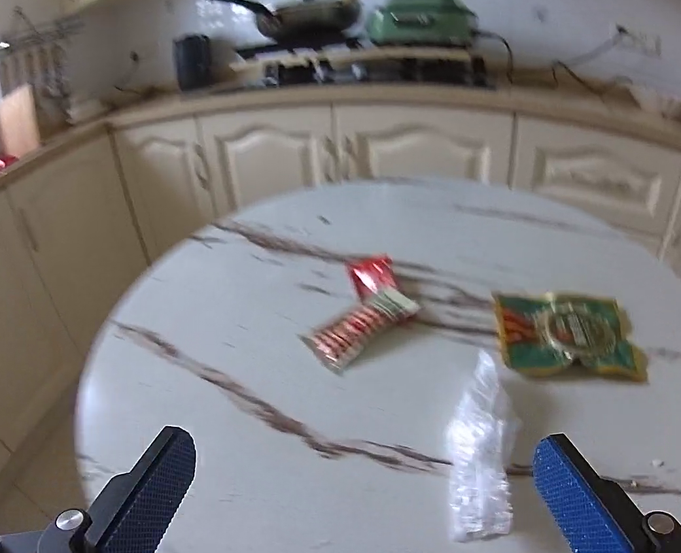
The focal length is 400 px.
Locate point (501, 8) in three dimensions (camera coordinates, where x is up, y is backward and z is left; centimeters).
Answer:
(92.1, -114.4, -51.7)

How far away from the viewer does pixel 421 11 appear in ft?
2.85

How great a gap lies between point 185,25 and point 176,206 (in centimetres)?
93.3

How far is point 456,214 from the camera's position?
47.0 cm

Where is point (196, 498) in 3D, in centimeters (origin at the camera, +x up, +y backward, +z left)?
(-11.2, -18.9, 7.6)

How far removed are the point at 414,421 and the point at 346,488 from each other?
5.6 cm

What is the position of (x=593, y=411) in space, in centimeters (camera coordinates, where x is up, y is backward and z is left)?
(-7.8, -21.4, -15.2)

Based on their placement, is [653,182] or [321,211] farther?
[653,182]

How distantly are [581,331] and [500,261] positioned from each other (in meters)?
0.12

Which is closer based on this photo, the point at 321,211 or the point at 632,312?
the point at 632,312

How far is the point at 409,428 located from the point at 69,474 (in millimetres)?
1216

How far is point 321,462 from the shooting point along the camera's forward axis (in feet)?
0.68

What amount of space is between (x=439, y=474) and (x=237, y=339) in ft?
0.57

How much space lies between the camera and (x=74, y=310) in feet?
4.04

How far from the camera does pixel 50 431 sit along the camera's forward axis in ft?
3.61

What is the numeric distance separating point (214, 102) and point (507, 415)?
3.703 ft

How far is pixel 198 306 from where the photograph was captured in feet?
1.13

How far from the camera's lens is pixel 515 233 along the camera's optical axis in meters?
0.42

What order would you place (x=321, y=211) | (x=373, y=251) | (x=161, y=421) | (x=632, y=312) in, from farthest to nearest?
1. (x=321, y=211)
2. (x=373, y=251)
3. (x=632, y=312)
4. (x=161, y=421)

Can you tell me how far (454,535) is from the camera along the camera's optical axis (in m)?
0.16

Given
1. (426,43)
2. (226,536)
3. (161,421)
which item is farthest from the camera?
(426,43)

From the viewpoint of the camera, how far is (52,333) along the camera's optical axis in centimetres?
114.2

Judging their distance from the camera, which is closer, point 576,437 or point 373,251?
point 576,437
